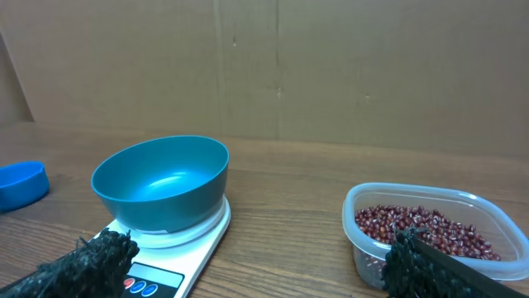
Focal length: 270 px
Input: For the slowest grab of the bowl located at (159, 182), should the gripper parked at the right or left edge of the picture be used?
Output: right
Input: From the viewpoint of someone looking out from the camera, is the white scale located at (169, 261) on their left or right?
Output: left
